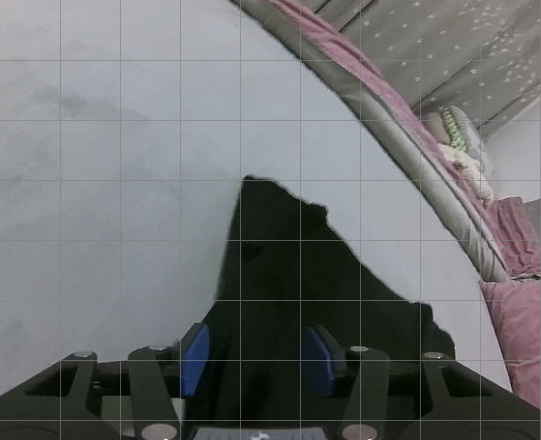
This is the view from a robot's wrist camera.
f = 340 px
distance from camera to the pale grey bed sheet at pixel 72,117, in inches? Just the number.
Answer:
7.4
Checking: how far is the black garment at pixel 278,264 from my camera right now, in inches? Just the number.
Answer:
9.2
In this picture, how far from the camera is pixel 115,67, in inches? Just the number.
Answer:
9.8
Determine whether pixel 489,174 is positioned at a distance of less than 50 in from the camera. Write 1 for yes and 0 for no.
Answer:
0
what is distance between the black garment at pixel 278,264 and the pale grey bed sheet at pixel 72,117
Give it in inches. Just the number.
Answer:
6.8
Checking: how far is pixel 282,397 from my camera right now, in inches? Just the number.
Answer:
6.6
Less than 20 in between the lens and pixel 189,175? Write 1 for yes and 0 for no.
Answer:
1
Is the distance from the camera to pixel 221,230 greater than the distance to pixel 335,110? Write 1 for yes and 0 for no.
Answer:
0
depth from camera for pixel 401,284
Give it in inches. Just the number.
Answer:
15.7
